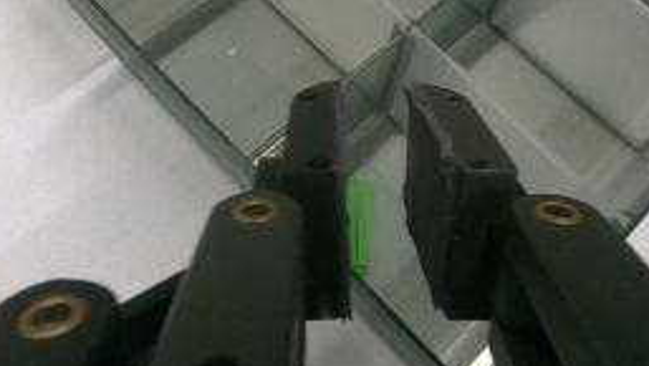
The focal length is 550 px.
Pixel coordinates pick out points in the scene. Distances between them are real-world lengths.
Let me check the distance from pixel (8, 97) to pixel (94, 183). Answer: 0.037 meters.
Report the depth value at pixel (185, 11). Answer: 0.168 meters.
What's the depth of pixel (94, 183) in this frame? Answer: 0.150 meters.
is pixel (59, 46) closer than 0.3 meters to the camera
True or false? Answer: True.
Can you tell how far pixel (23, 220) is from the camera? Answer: 0.145 meters.
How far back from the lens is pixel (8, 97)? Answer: 0.157 meters.
